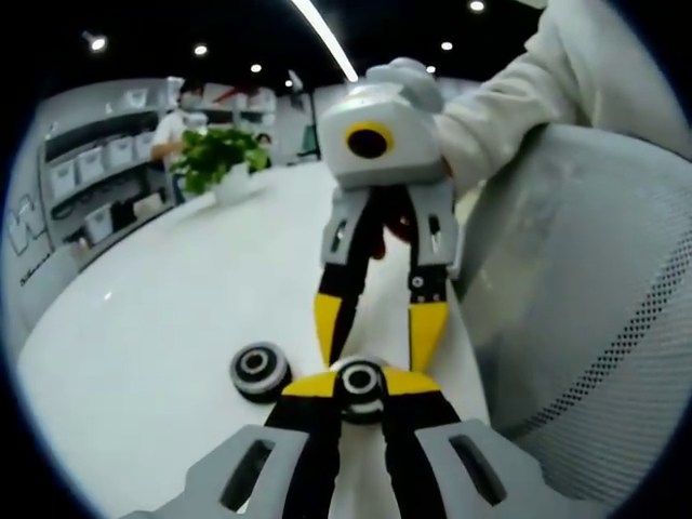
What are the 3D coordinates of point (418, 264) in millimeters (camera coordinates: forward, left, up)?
(130, -38, 1)

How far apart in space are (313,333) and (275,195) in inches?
24.51

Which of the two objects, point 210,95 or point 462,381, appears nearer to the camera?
point 462,381

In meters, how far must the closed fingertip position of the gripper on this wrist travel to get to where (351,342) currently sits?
0.055

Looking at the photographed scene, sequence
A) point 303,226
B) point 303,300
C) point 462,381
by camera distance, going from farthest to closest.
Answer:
point 303,226 → point 303,300 → point 462,381

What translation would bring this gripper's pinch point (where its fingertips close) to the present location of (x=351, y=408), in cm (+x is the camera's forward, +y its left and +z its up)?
(-0.9, 0.4, -1.8)

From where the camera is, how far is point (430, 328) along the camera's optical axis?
11.8 centimetres

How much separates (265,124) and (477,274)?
472.9 centimetres

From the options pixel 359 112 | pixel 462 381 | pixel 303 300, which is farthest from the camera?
pixel 303 300

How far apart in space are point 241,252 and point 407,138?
30.3 cm

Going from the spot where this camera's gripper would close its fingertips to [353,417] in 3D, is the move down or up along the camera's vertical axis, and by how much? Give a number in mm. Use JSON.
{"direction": "down", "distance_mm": 25}

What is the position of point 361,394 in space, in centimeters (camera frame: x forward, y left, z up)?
(11.0, -0.5, -6.9)

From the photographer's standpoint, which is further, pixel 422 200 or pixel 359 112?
pixel 422 200

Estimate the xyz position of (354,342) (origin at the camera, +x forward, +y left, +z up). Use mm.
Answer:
(170, -1, -59)

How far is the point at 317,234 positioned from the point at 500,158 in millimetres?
280

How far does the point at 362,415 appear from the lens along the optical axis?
0.343 feet

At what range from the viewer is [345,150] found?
4.87 inches

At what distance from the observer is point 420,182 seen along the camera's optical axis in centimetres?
14.4

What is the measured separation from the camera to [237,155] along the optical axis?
0.603 m

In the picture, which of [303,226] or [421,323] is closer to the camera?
[421,323]

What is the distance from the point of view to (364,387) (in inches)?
4.49

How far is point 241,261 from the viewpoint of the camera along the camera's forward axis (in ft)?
0.995

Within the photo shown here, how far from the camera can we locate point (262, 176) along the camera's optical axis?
4.230 ft

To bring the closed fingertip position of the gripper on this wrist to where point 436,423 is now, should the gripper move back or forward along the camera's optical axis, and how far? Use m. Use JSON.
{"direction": "back", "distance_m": 0.058}

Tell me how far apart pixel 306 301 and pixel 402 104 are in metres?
0.183

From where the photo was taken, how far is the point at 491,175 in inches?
7.71

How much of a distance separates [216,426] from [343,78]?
18.973 feet
